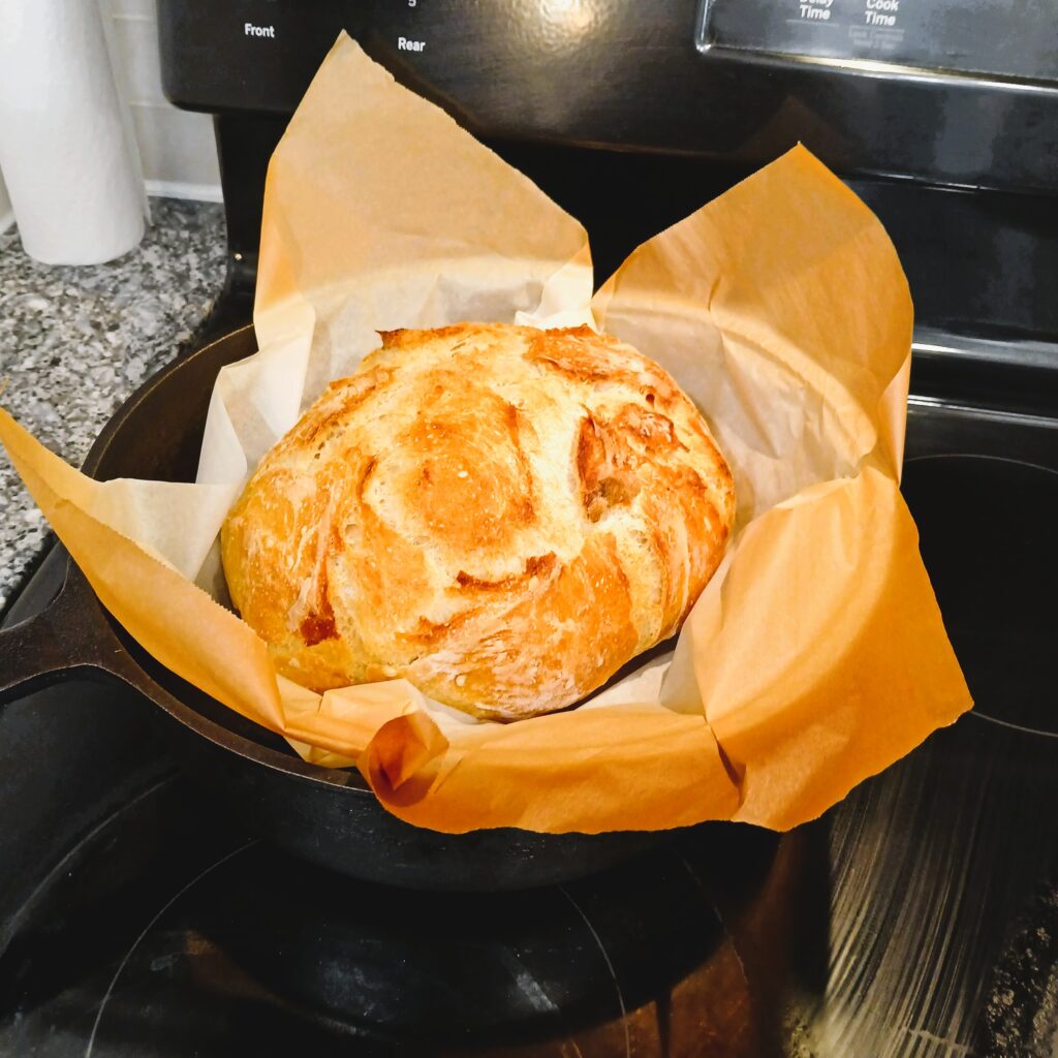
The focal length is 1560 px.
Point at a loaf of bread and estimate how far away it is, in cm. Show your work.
Pixel: (484, 519)
Opposite edges: (225, 573), (724, 468)
Span in the image = √((724 - 225)² + (573 - 468)²) = 510 px
True span ≈ 19.0 cm
Depth = focal length × true span / span in the image = 1560 × 19.0 / 510 = 58.1 cm
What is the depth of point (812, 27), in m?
0.621
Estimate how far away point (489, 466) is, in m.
0.572
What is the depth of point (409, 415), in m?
0.596
